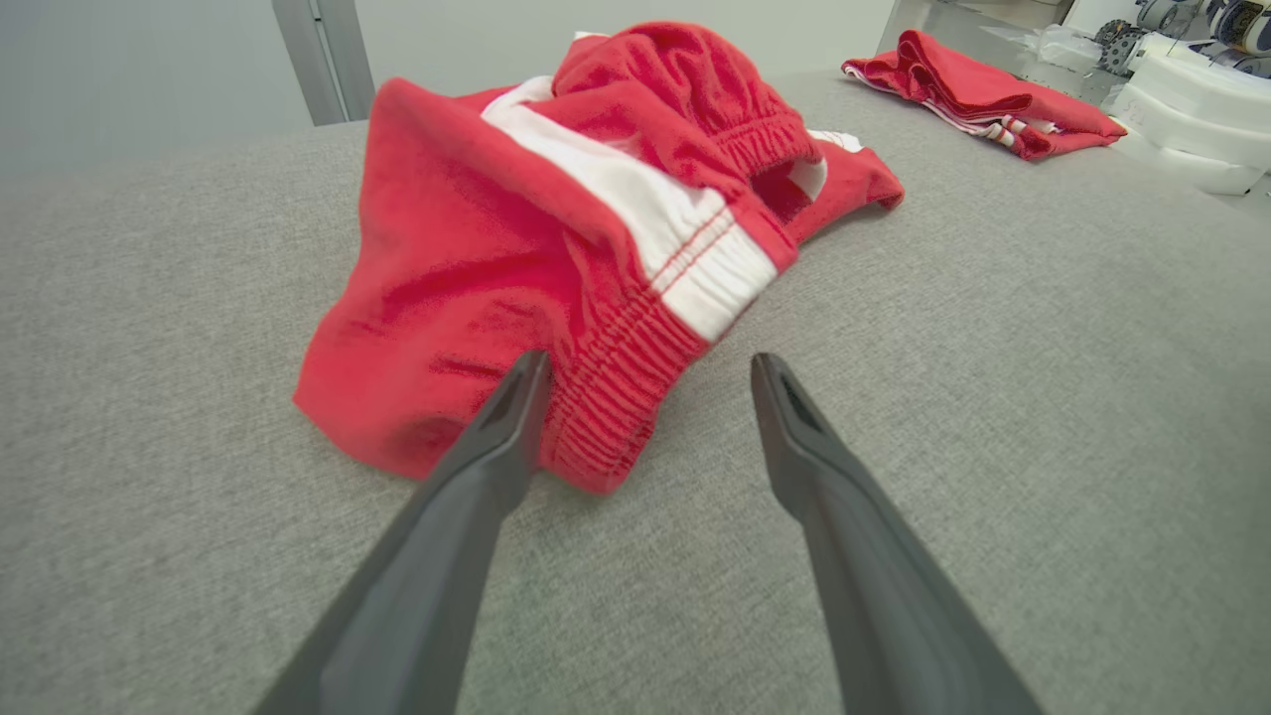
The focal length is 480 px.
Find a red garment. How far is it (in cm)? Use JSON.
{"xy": [589, 210], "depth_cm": 9.7}
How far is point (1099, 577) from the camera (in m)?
0.130
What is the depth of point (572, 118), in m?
0.116
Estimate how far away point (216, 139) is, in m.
0.488
